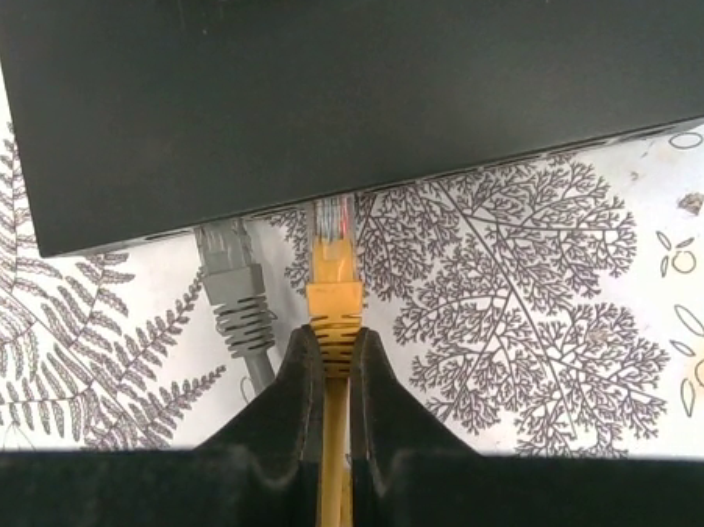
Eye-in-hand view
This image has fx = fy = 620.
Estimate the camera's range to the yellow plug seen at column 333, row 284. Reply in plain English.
Looks like 0.140 m.
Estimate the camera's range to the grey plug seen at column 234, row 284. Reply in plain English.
Looks like 0.154 m.
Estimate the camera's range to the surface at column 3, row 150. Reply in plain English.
Looks like 0.179 m.
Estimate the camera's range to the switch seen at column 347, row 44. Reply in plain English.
Looks like 0.135 m.
